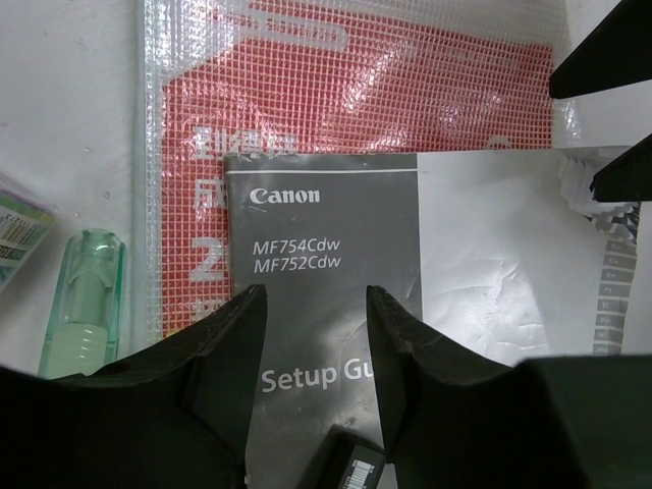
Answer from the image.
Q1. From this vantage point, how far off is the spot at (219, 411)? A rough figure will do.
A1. 0.09 m

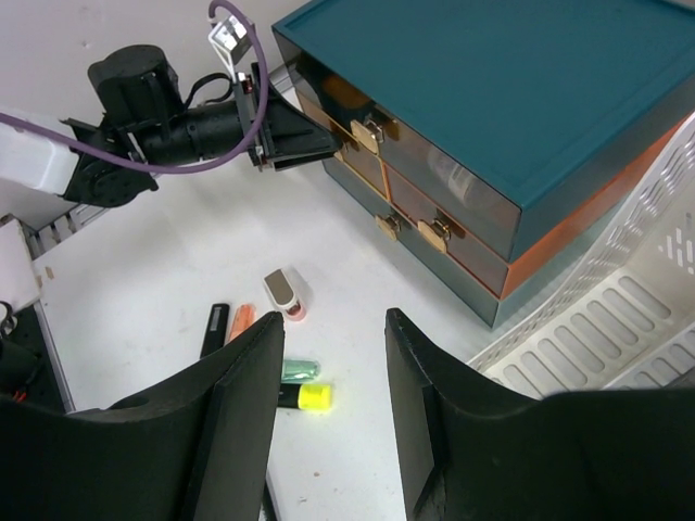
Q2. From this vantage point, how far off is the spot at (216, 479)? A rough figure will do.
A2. 0.07 m

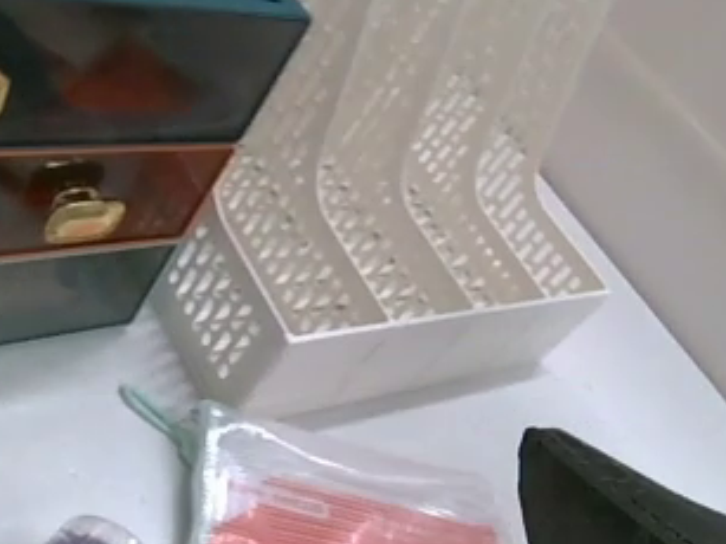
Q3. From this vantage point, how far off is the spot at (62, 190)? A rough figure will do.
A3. 0.42 m

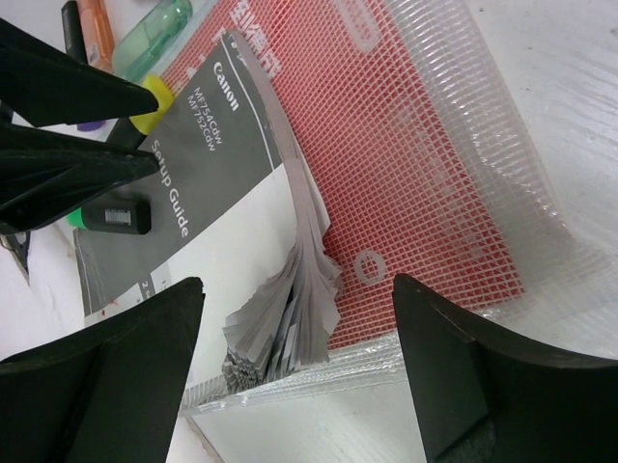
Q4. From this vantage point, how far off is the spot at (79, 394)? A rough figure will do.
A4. 0.07 m

